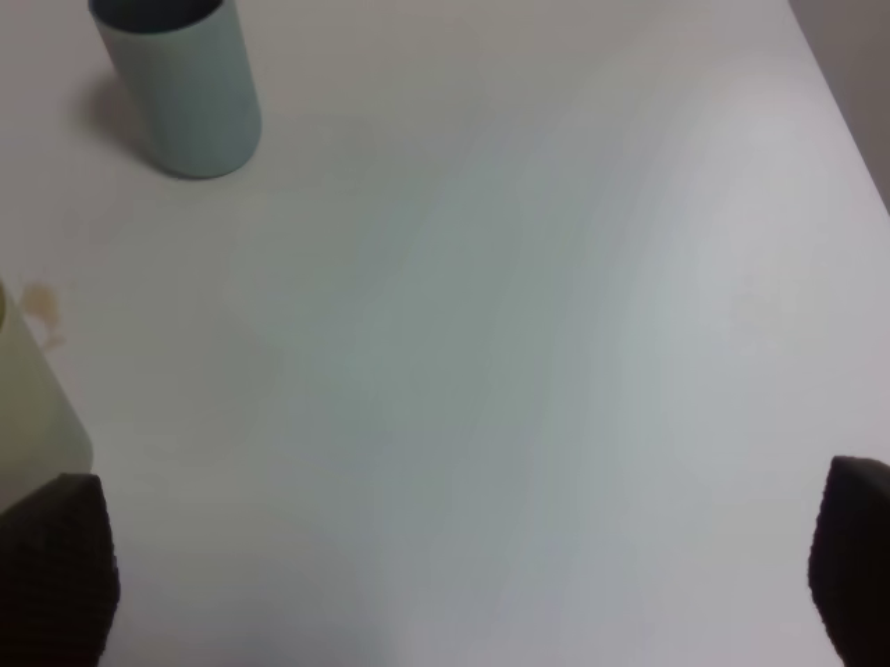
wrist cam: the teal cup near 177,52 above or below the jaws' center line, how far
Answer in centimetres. Up 4.7cm.
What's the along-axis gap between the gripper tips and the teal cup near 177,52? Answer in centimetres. 31.2cm.
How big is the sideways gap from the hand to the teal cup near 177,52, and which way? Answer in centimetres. Left 12.5cm.
